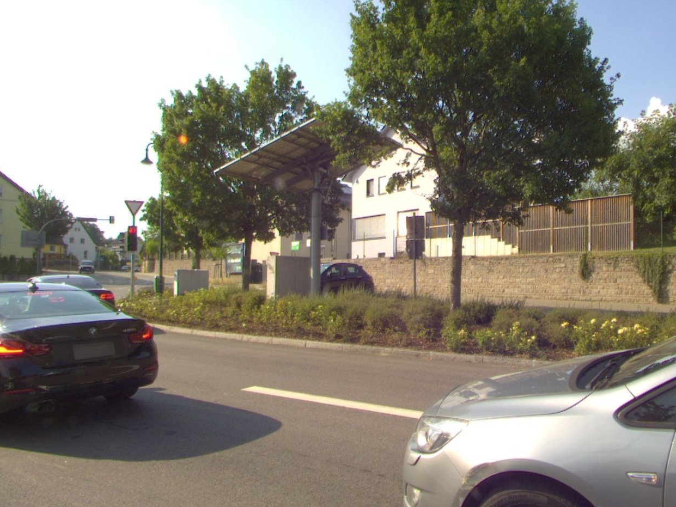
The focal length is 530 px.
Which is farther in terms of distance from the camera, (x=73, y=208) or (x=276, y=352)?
(x=73, y=208)

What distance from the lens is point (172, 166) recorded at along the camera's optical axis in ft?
56.6

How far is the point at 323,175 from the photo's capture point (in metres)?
17.1

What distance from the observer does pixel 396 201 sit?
40.5 m

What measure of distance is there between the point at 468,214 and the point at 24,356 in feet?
30.1

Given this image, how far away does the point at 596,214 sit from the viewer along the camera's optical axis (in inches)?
961

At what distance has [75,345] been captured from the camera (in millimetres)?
5487

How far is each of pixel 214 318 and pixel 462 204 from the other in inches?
271

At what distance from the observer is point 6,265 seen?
5328 cm

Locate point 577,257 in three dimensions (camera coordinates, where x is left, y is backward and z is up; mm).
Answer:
(-10676, -22826, -150)

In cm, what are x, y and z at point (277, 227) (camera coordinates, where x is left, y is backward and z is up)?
(202, -1882, 84)

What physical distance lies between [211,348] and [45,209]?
5381 cm

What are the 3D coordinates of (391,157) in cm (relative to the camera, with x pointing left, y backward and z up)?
(-122, -1187, 206)

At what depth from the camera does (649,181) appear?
19489mm

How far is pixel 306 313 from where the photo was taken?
41.7 ft

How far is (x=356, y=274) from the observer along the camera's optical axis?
2256 cm

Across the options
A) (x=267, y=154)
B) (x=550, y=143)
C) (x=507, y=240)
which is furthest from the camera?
(x=507, y=240)

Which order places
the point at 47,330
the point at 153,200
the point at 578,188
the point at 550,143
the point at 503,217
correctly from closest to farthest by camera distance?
the point at 47,330, the point at 550,143, the point at 578,188, the point at 503,217, the point at 153,200

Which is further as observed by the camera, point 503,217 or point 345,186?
point 345,186

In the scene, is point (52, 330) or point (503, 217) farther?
point (503, 217)

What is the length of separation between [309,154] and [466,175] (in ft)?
19.0

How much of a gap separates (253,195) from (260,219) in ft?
2.65

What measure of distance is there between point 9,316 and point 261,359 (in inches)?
172
